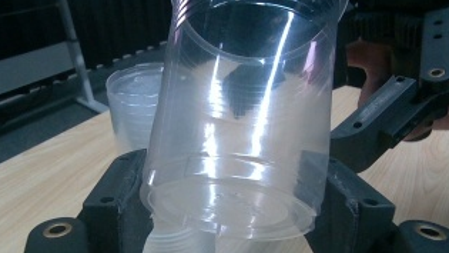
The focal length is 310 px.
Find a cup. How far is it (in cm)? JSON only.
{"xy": [235, 167], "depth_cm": 7.3}
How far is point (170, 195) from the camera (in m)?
0.08
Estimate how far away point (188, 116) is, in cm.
7.9
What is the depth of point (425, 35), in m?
0.13
